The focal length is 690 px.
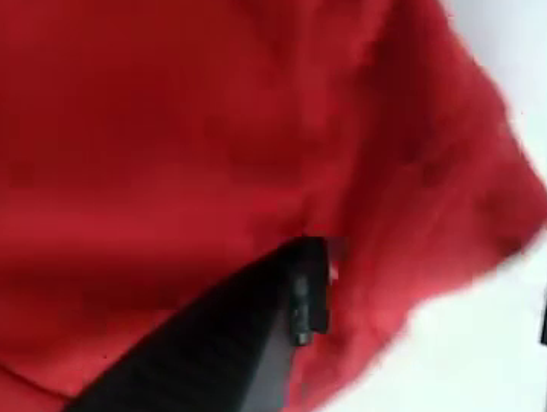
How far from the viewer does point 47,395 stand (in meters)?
0.165

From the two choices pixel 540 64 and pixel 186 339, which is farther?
pixel 540 64

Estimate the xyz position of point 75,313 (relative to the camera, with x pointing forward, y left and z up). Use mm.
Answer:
(157, 42, -23)

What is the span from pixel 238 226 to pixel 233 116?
0.024 m

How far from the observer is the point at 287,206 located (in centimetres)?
14.8

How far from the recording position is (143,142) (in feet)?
0.473

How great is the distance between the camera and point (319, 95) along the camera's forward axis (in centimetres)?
13.9

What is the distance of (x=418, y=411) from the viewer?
0.583 ft

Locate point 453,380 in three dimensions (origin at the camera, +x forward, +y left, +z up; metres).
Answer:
(0.176, -0.046, -0.045)

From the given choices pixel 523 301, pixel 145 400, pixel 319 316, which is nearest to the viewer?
pixel 145 400

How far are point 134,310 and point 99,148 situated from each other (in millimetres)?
37

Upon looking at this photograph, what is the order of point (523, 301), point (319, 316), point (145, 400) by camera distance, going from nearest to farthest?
point (145, 400), point (319, 316), point (523, 301)

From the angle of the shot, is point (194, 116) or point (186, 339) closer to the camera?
point (186, 339)

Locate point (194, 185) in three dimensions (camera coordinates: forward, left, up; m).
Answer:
(0.147, 0.016, 0.004)

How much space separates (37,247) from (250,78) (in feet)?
0.184

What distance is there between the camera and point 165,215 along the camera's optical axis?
149 mm

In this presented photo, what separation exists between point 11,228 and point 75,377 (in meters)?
0.038

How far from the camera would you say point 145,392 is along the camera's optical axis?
3.77 inches

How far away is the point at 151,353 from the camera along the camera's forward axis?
0.104 metres

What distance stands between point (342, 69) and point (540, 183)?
5.4cm

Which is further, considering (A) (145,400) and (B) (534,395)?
(B) (534,395)

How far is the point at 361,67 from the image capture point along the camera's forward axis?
0.136 meters

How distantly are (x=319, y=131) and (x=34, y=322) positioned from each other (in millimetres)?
73
